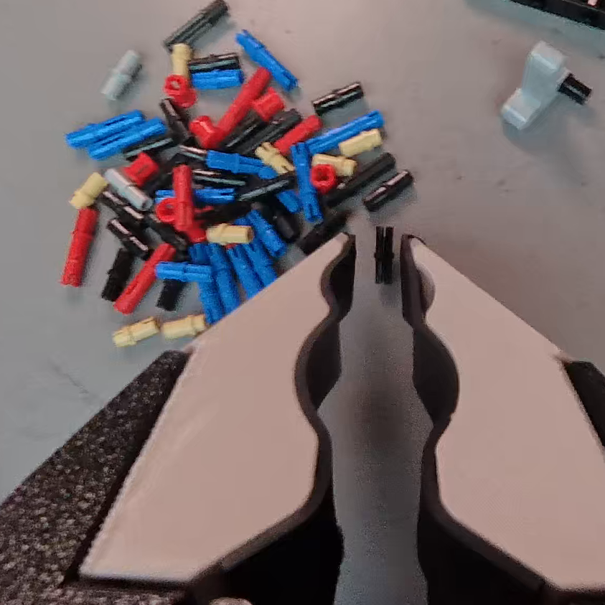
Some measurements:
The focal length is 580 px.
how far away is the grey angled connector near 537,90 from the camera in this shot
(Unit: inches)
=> 6.0
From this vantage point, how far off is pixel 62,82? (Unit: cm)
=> 19.9
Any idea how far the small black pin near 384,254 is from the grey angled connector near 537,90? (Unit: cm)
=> 6.2
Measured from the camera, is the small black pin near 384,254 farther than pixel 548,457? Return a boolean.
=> true
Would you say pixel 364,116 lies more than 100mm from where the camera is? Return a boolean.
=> true
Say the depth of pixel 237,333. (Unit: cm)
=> 10.4
